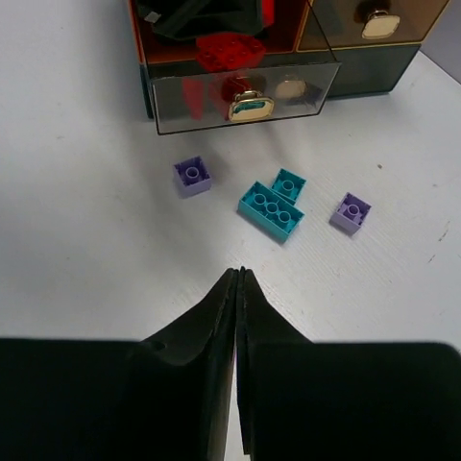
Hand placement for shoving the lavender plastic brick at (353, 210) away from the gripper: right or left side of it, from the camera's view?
Left.
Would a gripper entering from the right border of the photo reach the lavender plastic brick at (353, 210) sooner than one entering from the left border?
Yes.
